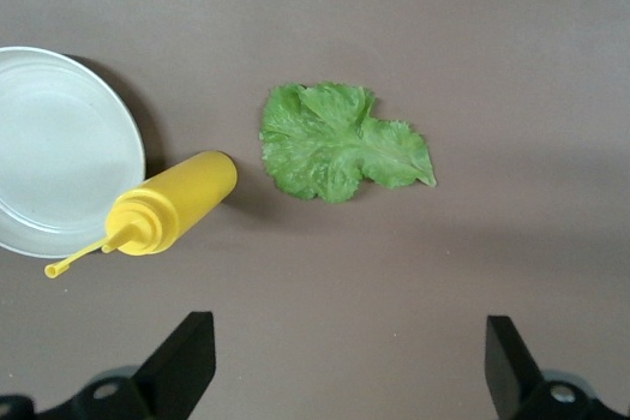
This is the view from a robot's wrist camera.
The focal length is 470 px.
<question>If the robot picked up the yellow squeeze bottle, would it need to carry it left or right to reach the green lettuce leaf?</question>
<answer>right</answer>
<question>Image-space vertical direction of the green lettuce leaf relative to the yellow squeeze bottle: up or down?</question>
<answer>up</answer>
